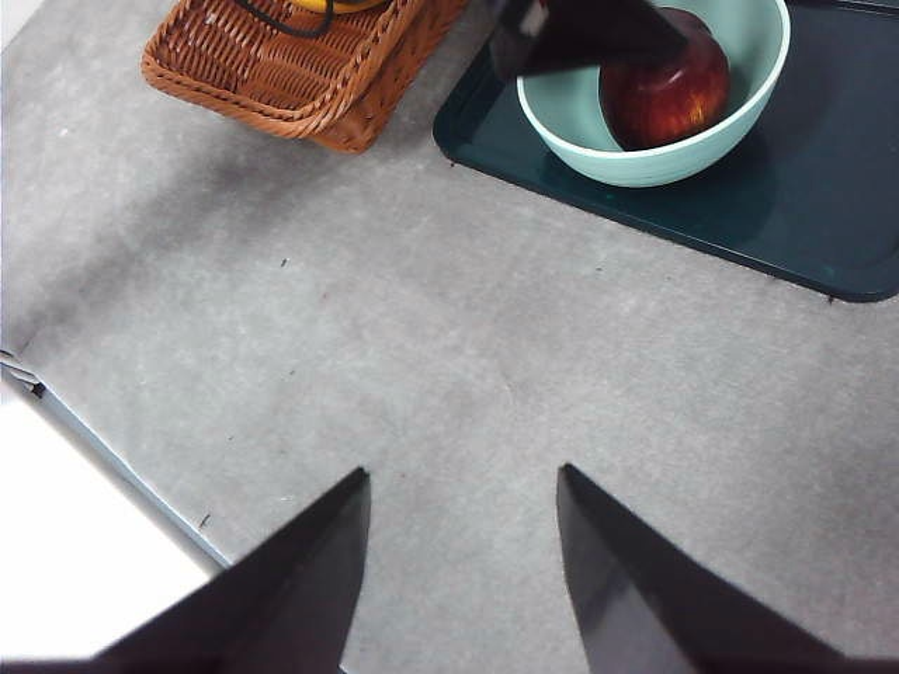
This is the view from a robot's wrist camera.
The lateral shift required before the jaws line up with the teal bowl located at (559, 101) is 0.051 m right.
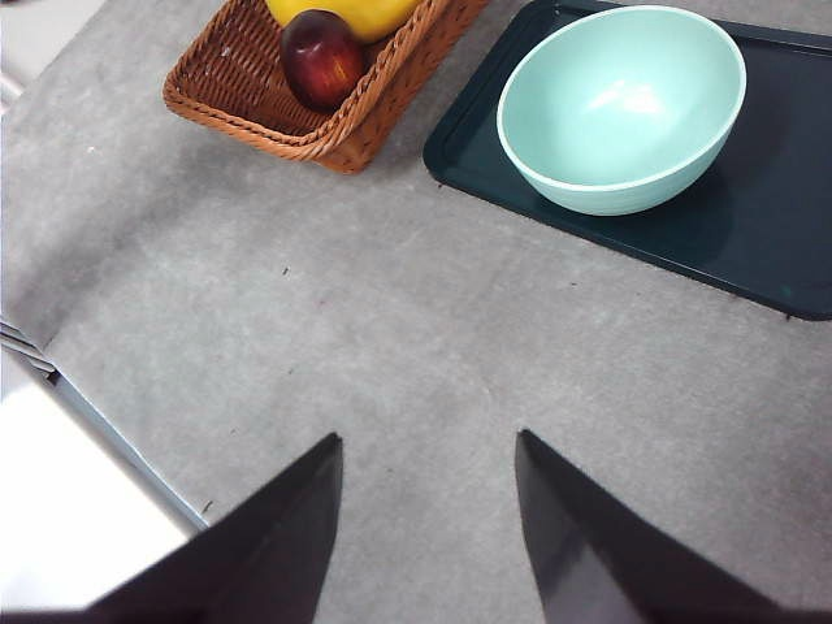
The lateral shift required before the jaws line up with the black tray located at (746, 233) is 0.165 m right.
